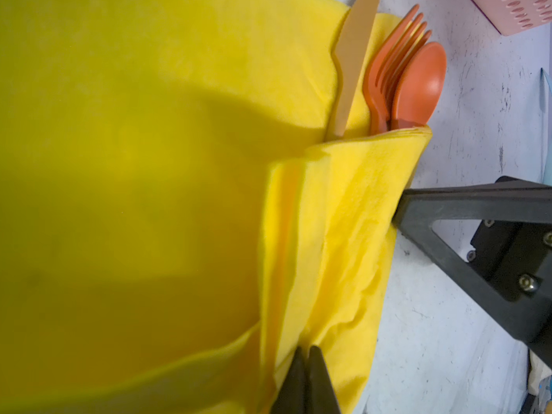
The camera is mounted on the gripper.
Q: quick check: the fork at column 381, row 82 or the spot at pixel column 333, row 412 closer to cam? Answer in a sentence.
A: The spot at pixel column 333, row 412 is in front.
Q: Work out how far the spot at pixel column 452, row 176 is from the camera's viewpoint. Tell me briefly.
A: About 18.4 centimeters.
Q: From this vantage point, how far off is the spot at pixel column 195, row 278? Tell me briefly.
A: Somewhere near 7.7 centimeters.
